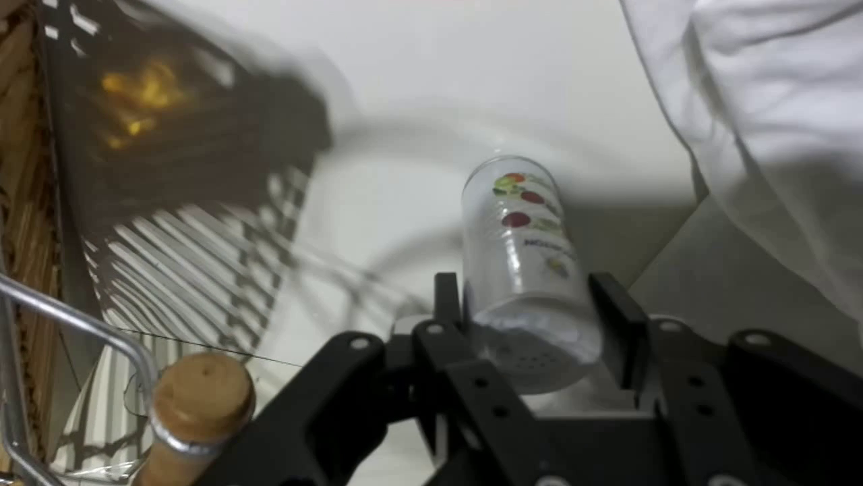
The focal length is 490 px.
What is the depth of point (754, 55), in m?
0.138
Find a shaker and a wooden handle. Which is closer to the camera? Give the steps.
Shaker: pixel (519, 229), depth: about 16.2 cm
Wooden handle: pixel (201, 398), depth: about 10.7 cm
Comparison: 10.7 < 16.2
Answer: wooden handle
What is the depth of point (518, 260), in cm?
14.9
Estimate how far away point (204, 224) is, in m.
0.246
